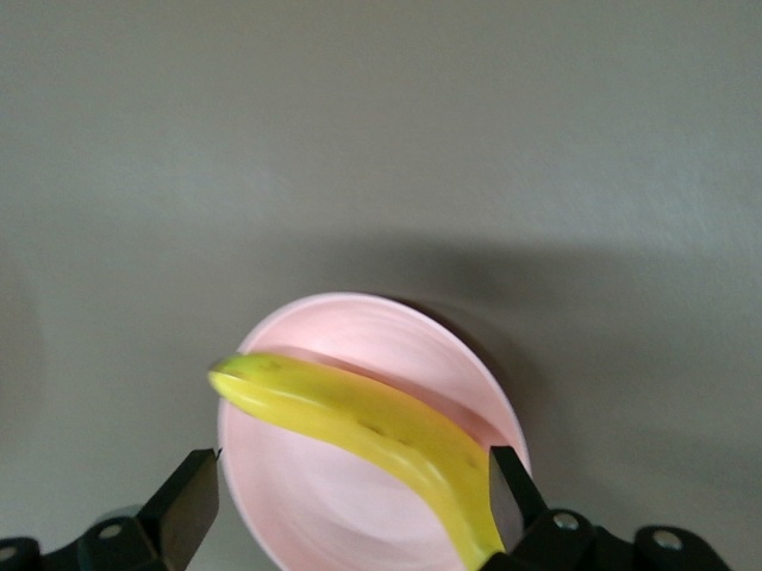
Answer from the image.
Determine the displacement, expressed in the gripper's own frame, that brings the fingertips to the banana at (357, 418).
In the gripper frame, the offset from the fingertips to the banana at (357, 418) is 0.1 in to the left, 0.9 in down and 3.6 in forward.

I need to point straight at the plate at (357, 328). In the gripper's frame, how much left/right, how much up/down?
The alignment correction needed for the plate at (357, 328) in the gripper's own frame is 0.1 in to the left and 0.9 in up.

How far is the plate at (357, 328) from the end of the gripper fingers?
The distance separating the plate at (357, 328) from the fingertips is 4.6 in.

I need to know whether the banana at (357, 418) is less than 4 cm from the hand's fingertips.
no

